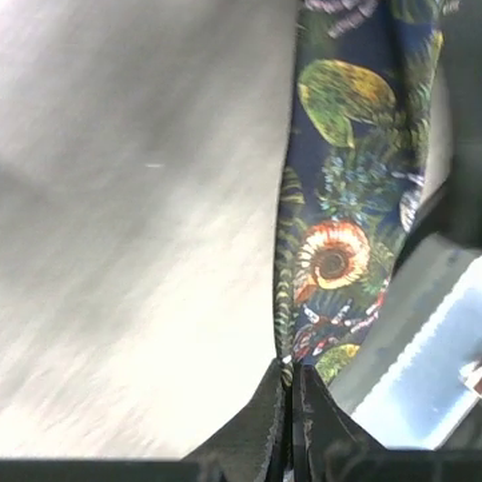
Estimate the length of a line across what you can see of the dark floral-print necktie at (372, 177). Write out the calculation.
Physical size ≈ 3.5 cm
Opposite edges: (286, 165), (421, 184)
Apparent size = sqrt((421 - 286)^2 + (184 - 165)^2) = 136 px
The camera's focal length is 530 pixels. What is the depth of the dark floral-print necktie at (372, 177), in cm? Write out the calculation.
Depth = focal length * physical size / apparent size = 530 * 3.5 / 136 = 13.6 cm
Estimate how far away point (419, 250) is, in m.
0.355
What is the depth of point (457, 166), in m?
0.211
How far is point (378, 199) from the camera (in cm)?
13.3
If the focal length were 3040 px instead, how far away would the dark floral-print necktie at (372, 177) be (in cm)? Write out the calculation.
Depth = focal length * physical size / apparent size = 3040 * 3.5 / 136 = 78.2 cm
